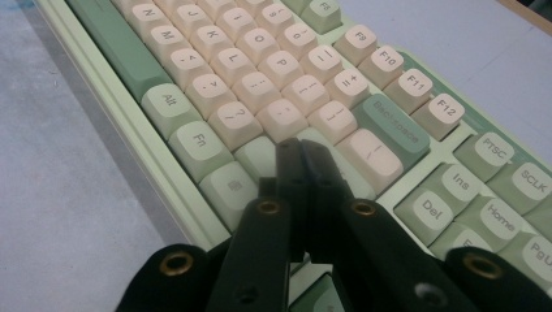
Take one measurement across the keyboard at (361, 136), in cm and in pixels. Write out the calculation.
Real span ≈ 20.8 cm
Edges: (100, 102), (542, 161)
Span in pixels = √((542 − 100)² + (161 − 102)²) = 446 px
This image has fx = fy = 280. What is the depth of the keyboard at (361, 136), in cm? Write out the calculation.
Depth = focal length × real span / span in pixels = 280 × 20.8 / 446 = 13.1 cm
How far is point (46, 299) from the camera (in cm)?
9.9
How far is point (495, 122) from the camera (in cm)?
14.6
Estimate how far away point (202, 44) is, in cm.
13.7
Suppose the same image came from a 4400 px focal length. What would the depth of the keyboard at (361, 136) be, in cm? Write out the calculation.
Depth = focal length × real span / span in pixels = 4400 × 20.8 / 446 = 205.2 cm
